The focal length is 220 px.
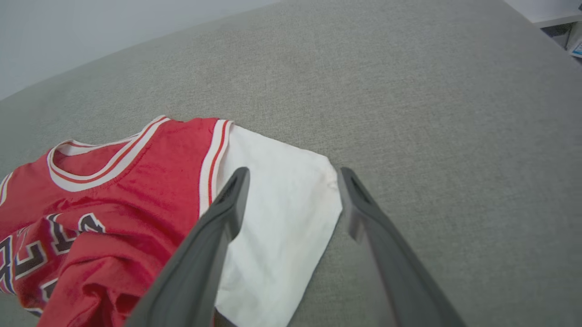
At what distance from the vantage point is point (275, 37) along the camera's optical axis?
0.298 m

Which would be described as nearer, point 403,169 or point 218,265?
point 218,265

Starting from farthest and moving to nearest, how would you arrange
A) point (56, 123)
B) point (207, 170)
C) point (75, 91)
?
1. point (75, 91)
2. point (56, 123)
3. point (207, 170)

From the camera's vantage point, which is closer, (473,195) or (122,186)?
(473,195)

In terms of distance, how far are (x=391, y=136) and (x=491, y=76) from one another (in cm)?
12.1

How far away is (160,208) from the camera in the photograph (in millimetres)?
192

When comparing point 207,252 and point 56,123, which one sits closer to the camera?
point 207,252

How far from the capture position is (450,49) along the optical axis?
0.230 meters

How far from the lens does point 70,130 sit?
292mm

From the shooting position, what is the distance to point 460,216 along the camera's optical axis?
15.5cm

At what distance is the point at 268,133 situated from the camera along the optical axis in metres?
0.215

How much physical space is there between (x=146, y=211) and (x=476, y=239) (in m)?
0.257

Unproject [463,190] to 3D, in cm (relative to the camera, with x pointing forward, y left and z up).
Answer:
(16.1, -12.9, -2.3)

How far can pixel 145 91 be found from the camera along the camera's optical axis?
0.295 m

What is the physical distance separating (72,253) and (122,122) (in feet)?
0.572

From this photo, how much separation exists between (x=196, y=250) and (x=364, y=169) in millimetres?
148

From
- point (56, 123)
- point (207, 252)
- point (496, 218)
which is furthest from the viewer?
point (56, 123)

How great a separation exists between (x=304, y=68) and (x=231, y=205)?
21.1cm

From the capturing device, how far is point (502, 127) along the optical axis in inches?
6.95

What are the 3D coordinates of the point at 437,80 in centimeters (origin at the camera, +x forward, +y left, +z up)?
(21.2, -14.3, 7.9)

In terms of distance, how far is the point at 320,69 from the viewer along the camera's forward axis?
0.246m

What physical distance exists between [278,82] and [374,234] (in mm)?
211

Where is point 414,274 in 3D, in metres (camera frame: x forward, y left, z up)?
(0.061, -0.035, -0.032)
